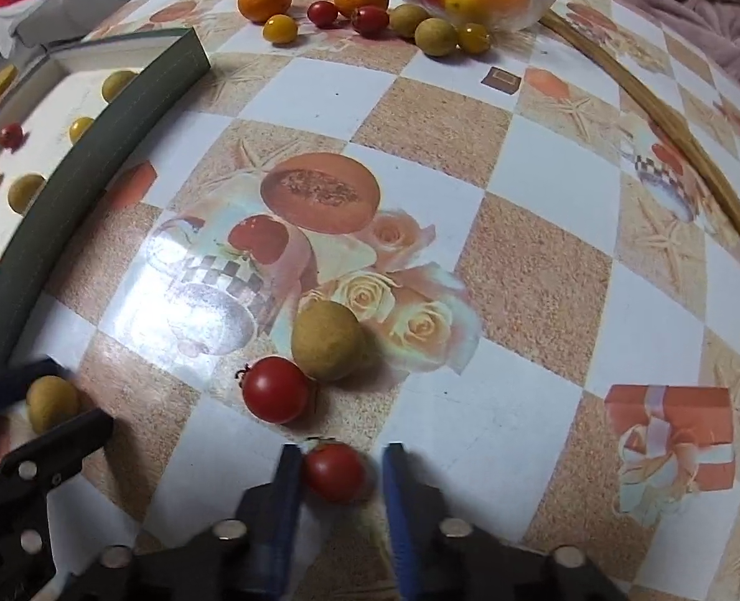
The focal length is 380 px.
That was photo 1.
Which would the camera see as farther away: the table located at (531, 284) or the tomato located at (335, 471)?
table
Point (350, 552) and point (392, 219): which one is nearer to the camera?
point (350, 552)
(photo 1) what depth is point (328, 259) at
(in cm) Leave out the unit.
14.8
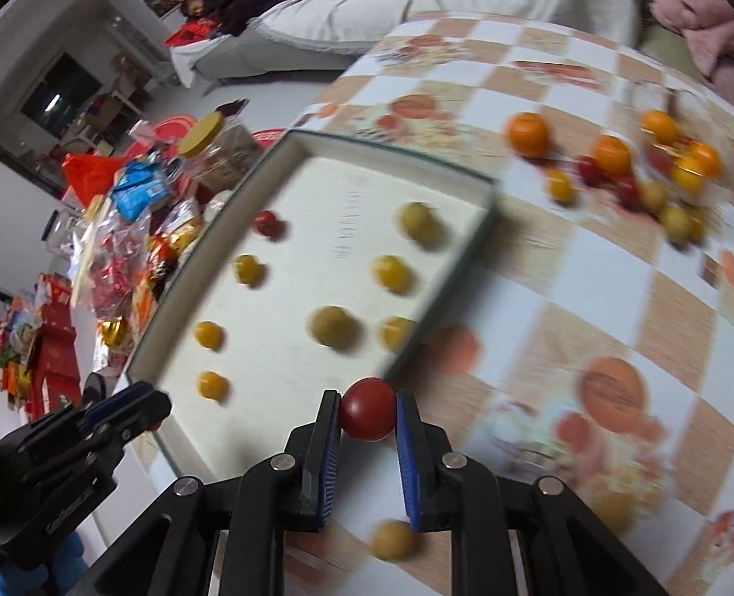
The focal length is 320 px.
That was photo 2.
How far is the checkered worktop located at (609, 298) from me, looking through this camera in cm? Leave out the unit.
15.9
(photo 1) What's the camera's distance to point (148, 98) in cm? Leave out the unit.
16.9
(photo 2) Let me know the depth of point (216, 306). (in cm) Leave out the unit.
26.2
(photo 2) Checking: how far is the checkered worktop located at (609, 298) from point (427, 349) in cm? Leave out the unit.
12.4
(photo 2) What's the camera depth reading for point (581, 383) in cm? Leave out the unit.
15.0
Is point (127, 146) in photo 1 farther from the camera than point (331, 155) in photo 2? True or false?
False.
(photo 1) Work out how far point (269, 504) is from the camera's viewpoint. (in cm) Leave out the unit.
8.3
